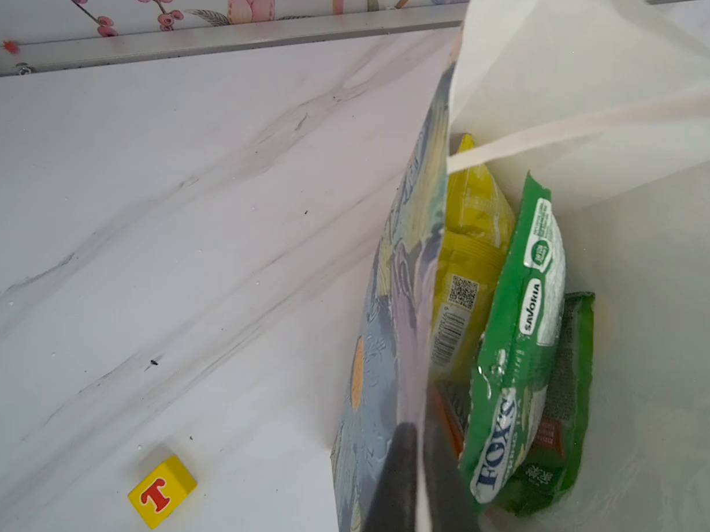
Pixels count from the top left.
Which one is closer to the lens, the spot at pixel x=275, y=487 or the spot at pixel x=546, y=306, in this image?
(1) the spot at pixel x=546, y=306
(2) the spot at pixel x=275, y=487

(1)

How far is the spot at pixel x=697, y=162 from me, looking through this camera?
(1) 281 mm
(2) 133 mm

(2)

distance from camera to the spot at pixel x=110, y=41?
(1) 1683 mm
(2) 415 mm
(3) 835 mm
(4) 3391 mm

(2)

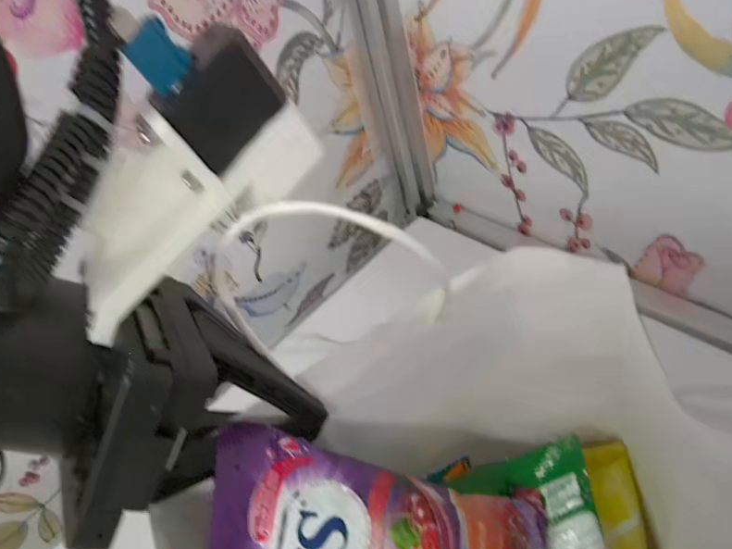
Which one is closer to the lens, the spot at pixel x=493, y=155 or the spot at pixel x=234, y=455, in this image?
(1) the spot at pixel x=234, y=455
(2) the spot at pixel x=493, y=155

(1)

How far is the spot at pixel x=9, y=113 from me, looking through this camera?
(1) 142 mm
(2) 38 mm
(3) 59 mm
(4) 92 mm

(1)

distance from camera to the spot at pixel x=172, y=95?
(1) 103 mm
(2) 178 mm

(2)

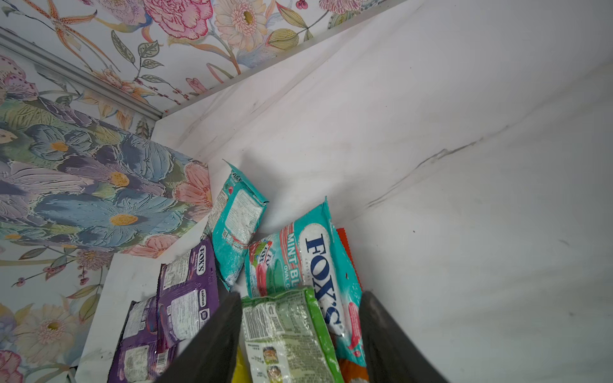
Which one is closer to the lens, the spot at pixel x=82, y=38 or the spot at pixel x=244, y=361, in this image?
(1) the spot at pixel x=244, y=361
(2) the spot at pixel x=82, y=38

(1)

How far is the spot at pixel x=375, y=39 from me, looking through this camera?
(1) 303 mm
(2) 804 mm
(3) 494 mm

(1)

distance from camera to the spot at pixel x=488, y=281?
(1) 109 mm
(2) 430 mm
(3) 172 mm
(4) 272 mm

(3)

